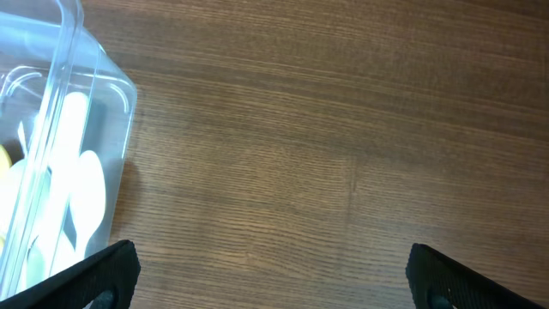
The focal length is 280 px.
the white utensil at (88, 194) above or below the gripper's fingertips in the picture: above
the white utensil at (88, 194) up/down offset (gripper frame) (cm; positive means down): 3.8
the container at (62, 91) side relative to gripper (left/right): left
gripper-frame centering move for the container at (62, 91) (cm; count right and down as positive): -10.2, -4.3
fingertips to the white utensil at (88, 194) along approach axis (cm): 9.5
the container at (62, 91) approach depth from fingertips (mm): 61
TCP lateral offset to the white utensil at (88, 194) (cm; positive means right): -13.2
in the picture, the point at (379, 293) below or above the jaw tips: below
